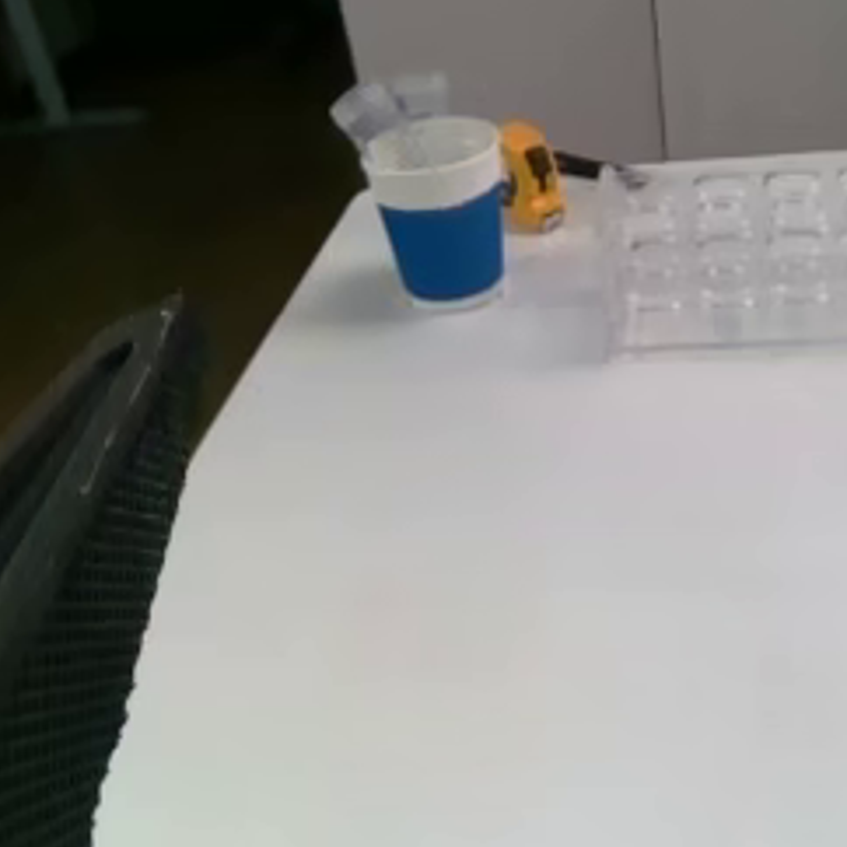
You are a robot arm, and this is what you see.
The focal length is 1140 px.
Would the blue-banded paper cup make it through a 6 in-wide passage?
yep
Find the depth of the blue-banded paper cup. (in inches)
25.1 in
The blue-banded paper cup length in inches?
4.2 in
